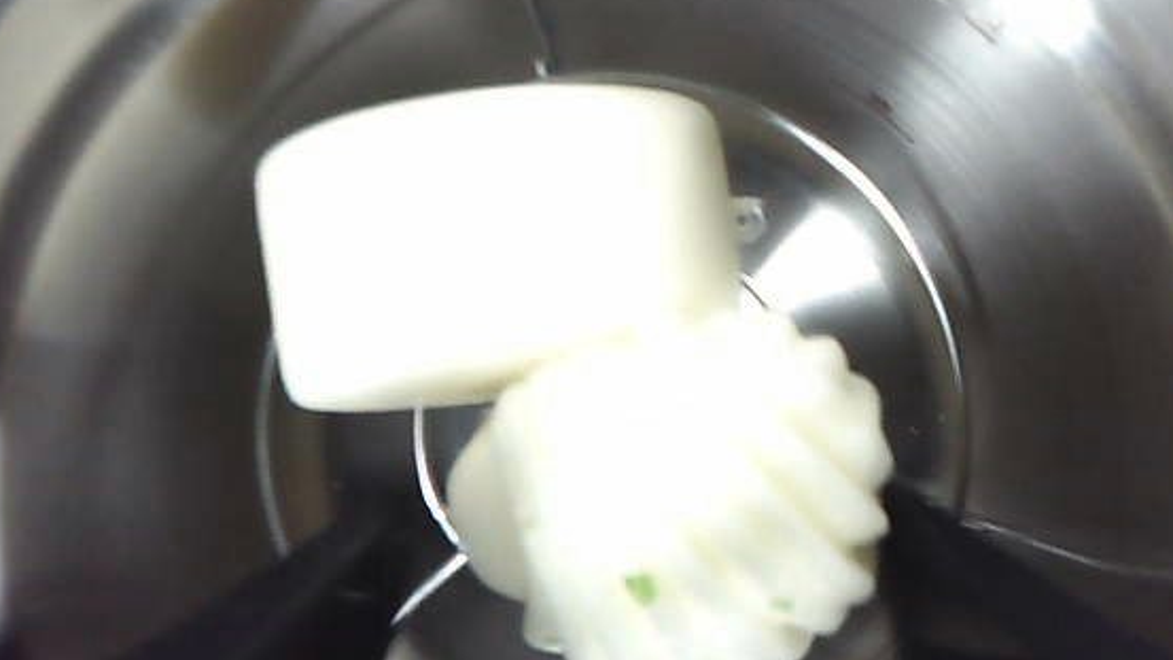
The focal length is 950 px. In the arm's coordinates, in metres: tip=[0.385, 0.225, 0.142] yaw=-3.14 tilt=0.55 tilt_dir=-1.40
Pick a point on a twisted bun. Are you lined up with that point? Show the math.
Twisted bun: at (677, 504)
Going straight down, the gripper lands at: (650, 517)
Gap right in the picture ~ 0.005 m
Gap up in the picture ~ 0.003 m
Picture right, in the arm's axes = (cos(yaw), sin(yaw)) = (cos(-3.14), sin(-3.14)) = (-1.000, -0.002)
Picture up, in the arm's axes = (-sin(yaw), cos(yaw)) = (0.002, -1.000)
Move = gap right * picture right + gap up * picture up = 0.005 * (-1.000, -0.002) + 0.003 * (0.002, -1.000) = (-0.005, -0.003) m
Goal = tip + move = (0.385, 0.225) + (-0.005, -0.003) = (0.380, 0.222) m
Length of the move = sqrt((-0.005)**2 + (-0.003)**2) = 0.006 m
Lined up (within 0.02 m)? 0.006 < 0.02, so yes
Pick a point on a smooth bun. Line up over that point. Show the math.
Smooth bun: at (486, 238)
Going straight down, the gripper lands at: (650, 517)
Gap right in the picture ~ -0.016 m
Gap up in the picture ~ 0.031 m
Picture right, in the arm's axes = (cos(yaw), sin(yaw)) = (cos(-3.14), sin(-3.14)) = (-1.000, -0.002)
Picture up, in the arm's axes = (-sin(yaw), cos(yaw)) = (0.002, -1.000)
Move = gap right * picture right + gap up * picture up = -0.016 * (-1.000, -0.002) + 0.031 * (0.002, -1.000) = (0.016, -0.031) m
Goal = tip + move = (0.385, 0.225) + (0.016, -0.031) = (0.401, 0.194) m
Length of the move = sqrt(0.016**2 + (-0.031)**2) = 0.035 m
Lined up before the move (within 0.02 m)? 0.035 >= 0.02, so no
